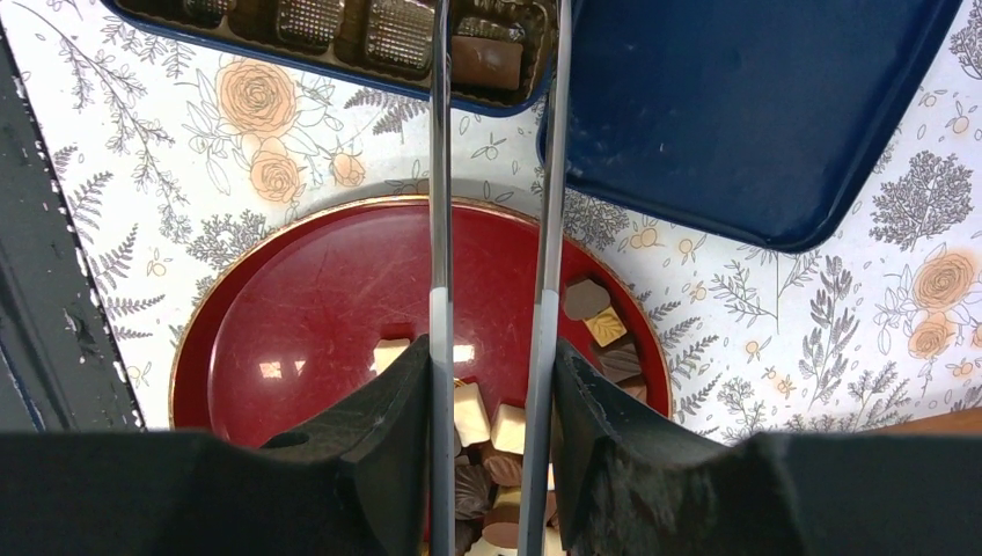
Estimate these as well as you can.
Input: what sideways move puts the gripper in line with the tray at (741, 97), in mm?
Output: The sideways correction needed to align the end effector with the tray at (741, 97) is 134 mm right.
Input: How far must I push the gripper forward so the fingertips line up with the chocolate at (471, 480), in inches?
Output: In the gripper's forward direction, the gap from the tips to the chocolate at (471, 480) measures 1.0 in.
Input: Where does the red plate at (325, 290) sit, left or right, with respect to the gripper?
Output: Relative to the gripper, the red plate at (325, 290) is on the left.
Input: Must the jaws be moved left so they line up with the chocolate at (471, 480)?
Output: Yes
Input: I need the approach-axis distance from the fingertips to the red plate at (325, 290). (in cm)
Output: The remaining forward travel before the fingers are even with the red plate at (325, 290) is 10.3 cm.
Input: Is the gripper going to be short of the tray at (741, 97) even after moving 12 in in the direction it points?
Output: No
